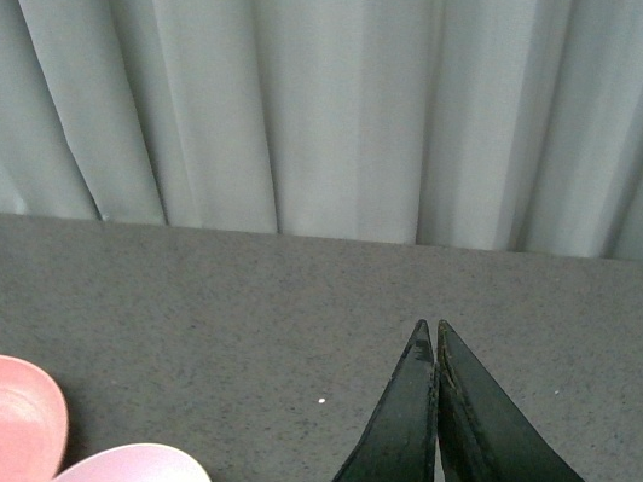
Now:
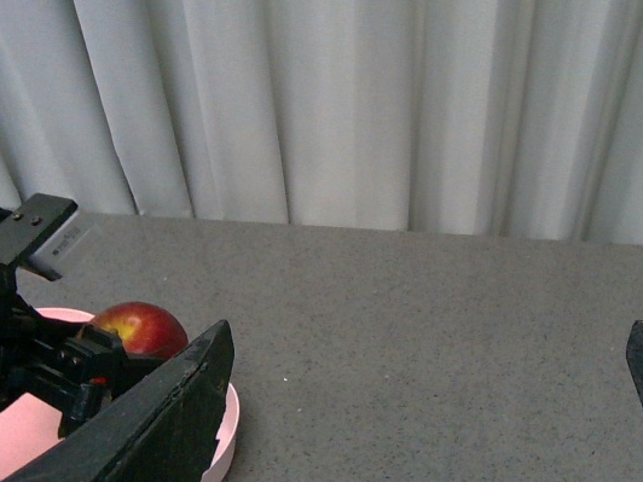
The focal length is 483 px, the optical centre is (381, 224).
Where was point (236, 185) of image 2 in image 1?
[216, 189]
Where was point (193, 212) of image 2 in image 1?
[166, 217]
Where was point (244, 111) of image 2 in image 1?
[226, 103]
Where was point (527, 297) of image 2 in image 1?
[561, 333]
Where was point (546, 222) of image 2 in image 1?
[576, 238]
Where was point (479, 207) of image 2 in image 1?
[500, 219]
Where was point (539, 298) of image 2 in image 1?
[576, 335]
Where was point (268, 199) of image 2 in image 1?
[254, 206]
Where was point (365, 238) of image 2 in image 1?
[368, 254]
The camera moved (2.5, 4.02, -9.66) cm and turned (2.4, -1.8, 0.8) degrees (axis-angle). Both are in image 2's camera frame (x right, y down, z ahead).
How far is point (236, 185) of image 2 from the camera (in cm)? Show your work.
In image 1: (216, 189)
Lens distortion: small
Without the rotation = (216, 189) rotated by (-2.4, 1.8, -0.8) degrees = (233, 212)
Shift in y = 212 - 185 = 27 px
Pixels from centre = 212 - 224 = -12 px
Depth = (focal length · move down - pixels from centre · move ahead) / shift = (483 · 4.02 - (-12) · (-9.66)) / 27 = (1941.66 - 115.92) / 27 = 1825.74 / 27 = 67.6 cm
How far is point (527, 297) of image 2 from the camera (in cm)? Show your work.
In image 1: (561, 333)
Lens distortion: small
Without the rotation = (561, 333) rotated by (-2.4, 1.8, -0.8) degrees = (582, 353)
Shift in y = 353 - 297 = 56 px
Pixels from centre = 353 - 224 = 129 px
Depth = (focal length · move down - pixels from centre · move ahead) / shift = (483 · 4.02 - 129 · (-9.66)) / 56 = (1941.66 - (-1246.14)) / 56 = 3187.8 / 56 = 56.9 cm
